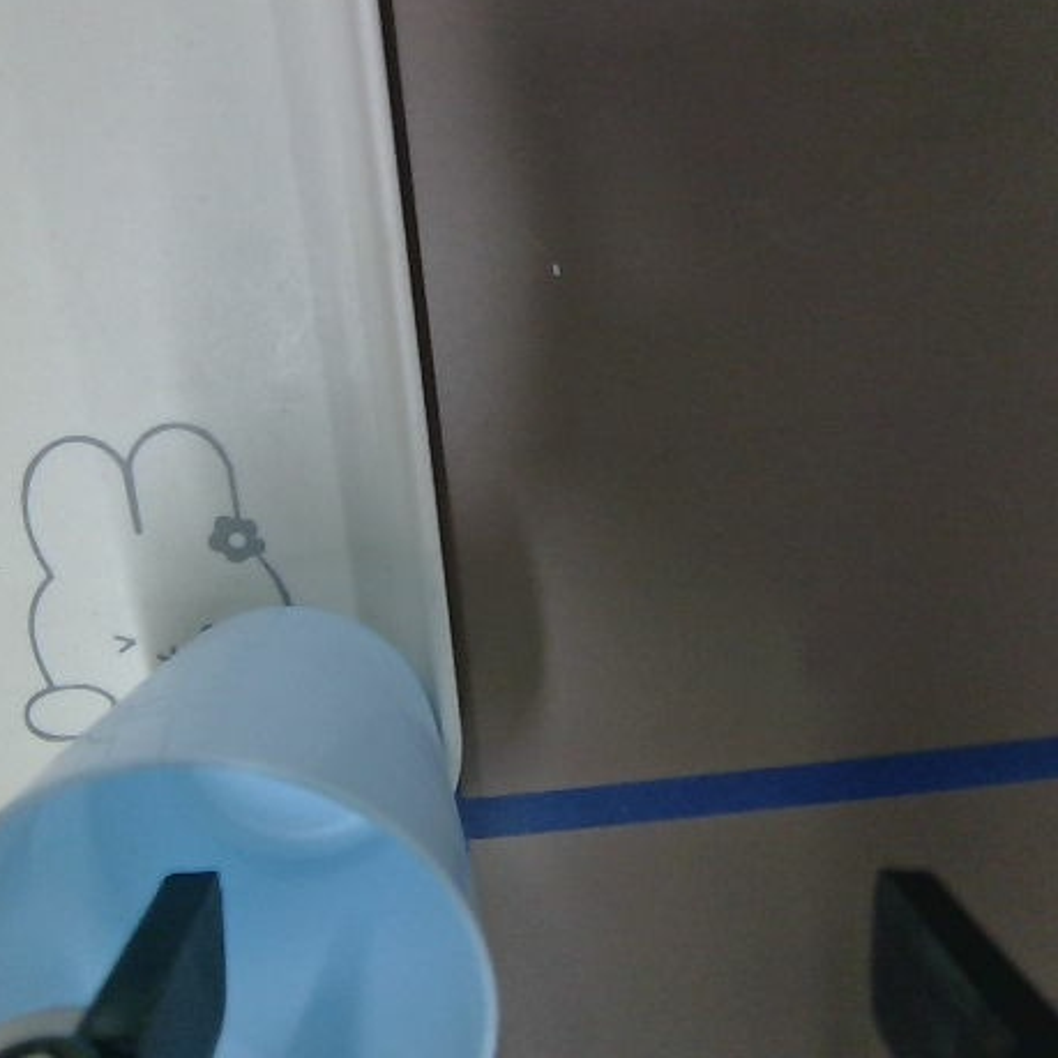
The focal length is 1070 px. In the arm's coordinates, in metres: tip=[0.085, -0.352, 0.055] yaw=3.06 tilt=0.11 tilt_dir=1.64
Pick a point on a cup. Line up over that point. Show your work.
Cup: pixel (277, 757)
Spot straight below the gripper: (531, 716)
Offset right in the image ≈ -0.038 m
Offset up in the image ≈ 0.031 m, ignoring height (the point only appears below the landing spot because of the viewpoint)
Image right, in the arm's axes = (cos(yaw), sin(yaw)) = (cos(3.06), sin(3.06)) = (-0.997, 0.082)
Image up, in the arm's axes = (-sin(yaw), cos(yaw)) = (-0.082, -0.997)
Move = offset right * image right + offset up * image up = -0.038 * (-0.997, 0.082) + 0.031 * (-0.082, -0.997) = (0.035, -0.034) m
New position = tip + move = (0.085, -0.352) + (0.035, -0.034) = (0.120, -0.386) m
Length of the move = sqrt(0.035^2 + (-0.034)^2) = 0.049 m
Lined up before the move (within 0.02 m)? 0.049 >= 0.02, so no
